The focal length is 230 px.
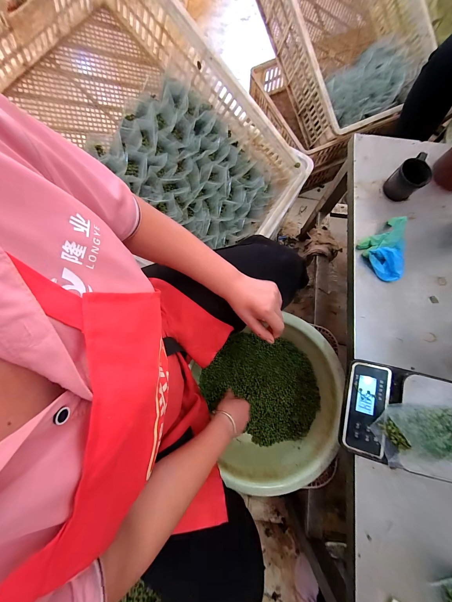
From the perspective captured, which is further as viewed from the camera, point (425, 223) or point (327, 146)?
point (327, 146)

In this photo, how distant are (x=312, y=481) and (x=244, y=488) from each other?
0.470 ft

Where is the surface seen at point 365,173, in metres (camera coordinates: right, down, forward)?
(0.313, -0.285, 0.525)

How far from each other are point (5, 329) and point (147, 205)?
10.47 inches

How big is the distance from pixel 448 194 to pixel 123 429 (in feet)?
2.476

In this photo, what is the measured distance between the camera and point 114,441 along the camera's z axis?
0.184 m

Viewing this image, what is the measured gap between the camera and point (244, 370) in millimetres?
626

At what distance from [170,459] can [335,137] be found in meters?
0.997

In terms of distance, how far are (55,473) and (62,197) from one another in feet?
0.639

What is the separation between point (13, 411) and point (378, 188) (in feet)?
2.228

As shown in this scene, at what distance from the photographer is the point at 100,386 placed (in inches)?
7.20

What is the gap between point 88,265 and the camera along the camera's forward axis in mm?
202

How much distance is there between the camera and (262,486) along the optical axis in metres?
0.487

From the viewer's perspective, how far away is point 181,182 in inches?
23.70

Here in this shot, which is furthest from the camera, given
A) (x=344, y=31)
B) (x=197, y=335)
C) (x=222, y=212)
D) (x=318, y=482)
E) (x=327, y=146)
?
(x=344, y=31)

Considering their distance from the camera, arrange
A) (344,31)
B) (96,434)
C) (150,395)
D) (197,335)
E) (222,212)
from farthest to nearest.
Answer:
1. (344,31)
2. (222,212)
3. (197,335)
4. (150,395)
5. (96,434)

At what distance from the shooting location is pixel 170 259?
0.362 meters

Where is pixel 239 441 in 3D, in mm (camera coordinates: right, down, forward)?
(36, 368, 614)

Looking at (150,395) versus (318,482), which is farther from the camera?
(318,482)

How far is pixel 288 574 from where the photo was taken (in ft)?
2.361

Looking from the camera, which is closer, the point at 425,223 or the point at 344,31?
the point at 425,223

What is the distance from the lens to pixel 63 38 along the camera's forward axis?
0.536 meters

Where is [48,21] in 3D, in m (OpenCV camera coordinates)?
(-0.365, -0.577, 0.483)
